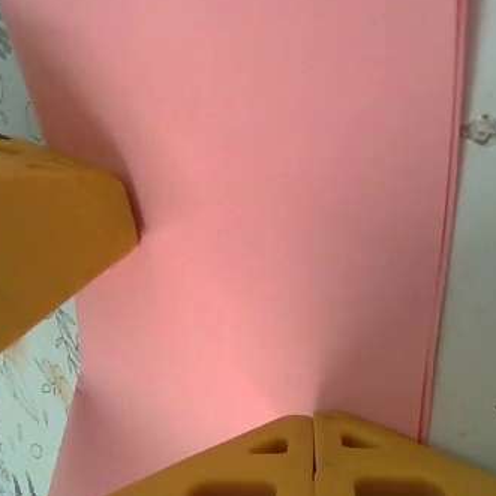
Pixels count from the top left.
the salmon-pink paper sheet near (239, 38) fingertip range (cm):
6.2
